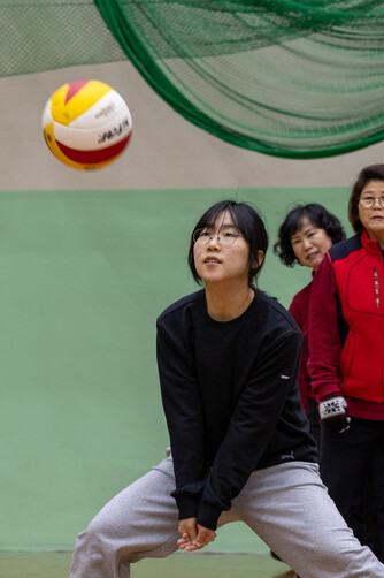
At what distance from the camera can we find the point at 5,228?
1411 cm

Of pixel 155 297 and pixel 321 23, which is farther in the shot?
pixel 155 297

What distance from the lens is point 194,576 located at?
11.6 metres

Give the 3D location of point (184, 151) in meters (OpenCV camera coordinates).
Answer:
(-0.05, -0.88, 13.70)

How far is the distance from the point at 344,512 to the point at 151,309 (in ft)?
17.7

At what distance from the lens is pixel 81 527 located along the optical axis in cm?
1362

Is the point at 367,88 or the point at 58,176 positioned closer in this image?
the point at 367,88

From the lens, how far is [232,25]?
34.6 feet

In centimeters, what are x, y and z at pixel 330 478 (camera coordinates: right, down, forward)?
(56, 76, 864)

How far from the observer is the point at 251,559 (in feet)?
42.7

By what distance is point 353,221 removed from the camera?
28.9ft

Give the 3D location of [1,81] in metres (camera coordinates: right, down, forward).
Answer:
(-1.25, -1.36, 14.10)

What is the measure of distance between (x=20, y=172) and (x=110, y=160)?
4.67 meters

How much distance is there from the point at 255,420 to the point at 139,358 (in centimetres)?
779

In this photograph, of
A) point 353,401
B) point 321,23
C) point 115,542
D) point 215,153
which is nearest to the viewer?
point 115,542

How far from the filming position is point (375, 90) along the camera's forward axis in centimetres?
1046

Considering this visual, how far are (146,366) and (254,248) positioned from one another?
759cm

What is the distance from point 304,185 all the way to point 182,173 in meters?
0.80

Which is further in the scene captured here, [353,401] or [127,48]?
[127,48]

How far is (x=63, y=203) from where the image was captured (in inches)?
550

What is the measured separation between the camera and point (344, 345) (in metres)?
8.77

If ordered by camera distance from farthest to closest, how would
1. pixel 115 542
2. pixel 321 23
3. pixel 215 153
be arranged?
pixel 215 153 > pixel 321 23 > pixel 115 542

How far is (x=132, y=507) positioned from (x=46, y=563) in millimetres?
6713
